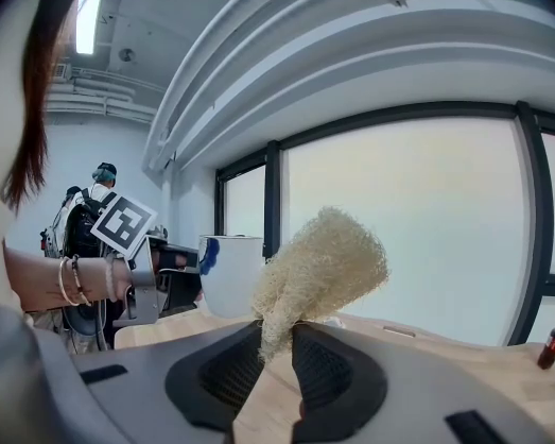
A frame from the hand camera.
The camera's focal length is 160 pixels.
**Question:** I want to know how far the spot at 240,309 is from the camera. Use m. Leave out the unit.
**Answer:** 0.161

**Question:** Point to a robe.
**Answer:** Not in this picture.

**Question:** Farther one, the spot at 343,320 or the spot at 328,276?
**Answer:** spot at 343,320

**Question:** Give the pixel coordinates of a scrubber.
**Answer:** 321,265

